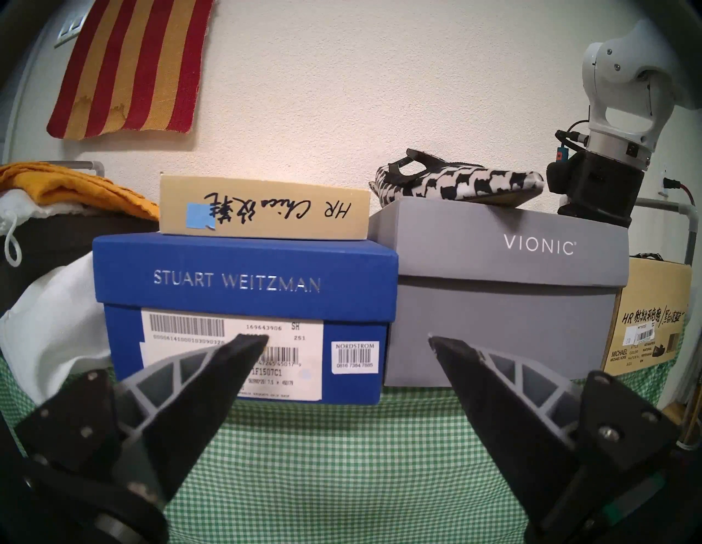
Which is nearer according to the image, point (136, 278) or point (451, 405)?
point (136, 278)

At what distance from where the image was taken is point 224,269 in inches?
5.22

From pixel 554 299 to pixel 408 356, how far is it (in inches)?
4.10

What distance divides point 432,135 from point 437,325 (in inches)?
16.24

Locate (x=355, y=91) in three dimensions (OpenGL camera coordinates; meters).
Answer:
(0.011, 0.305, -0.428)

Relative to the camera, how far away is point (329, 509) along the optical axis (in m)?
0.173

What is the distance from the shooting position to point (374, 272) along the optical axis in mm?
137

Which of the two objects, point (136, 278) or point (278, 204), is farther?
point (278, 204)

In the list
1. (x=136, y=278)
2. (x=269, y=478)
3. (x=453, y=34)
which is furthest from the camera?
(x=453, y=34)

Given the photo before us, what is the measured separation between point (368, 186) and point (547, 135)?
383mm

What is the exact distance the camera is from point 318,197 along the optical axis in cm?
19.2

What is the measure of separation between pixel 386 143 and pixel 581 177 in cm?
30.1

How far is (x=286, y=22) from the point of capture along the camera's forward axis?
1.283 ft

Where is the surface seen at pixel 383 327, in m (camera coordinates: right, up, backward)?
(0.019, -0.031, -0.144)

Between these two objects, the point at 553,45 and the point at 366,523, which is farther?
the point at 553,45

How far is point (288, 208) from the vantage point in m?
0.186

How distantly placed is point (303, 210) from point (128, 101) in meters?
0.498

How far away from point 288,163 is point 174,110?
0.219 m

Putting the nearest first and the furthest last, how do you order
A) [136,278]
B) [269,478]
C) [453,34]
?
[136,278] → [269,478] → [453,34]

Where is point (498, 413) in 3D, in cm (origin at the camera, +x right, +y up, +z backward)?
(4.3, -4.1, -7.0)

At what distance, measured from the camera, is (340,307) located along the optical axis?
13.9 centimetres

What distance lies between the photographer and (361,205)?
0.203 meters

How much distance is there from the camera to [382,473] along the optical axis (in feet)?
0.561
